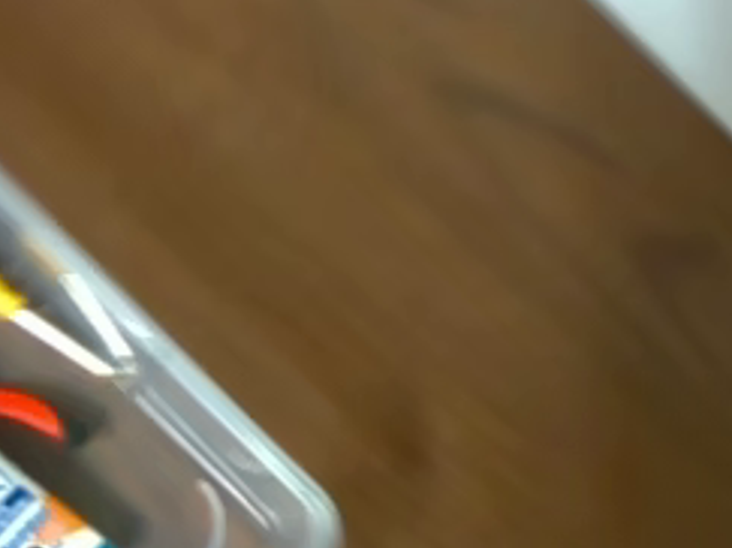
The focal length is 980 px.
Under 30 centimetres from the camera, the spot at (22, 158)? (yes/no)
No.

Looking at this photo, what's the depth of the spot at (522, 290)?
49 centimetres.

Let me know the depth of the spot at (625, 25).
53 centimetres.

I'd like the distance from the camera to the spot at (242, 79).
48 centimetres.

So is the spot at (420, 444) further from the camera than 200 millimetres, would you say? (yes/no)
Yes.

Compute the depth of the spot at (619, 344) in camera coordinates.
49 centimetres.

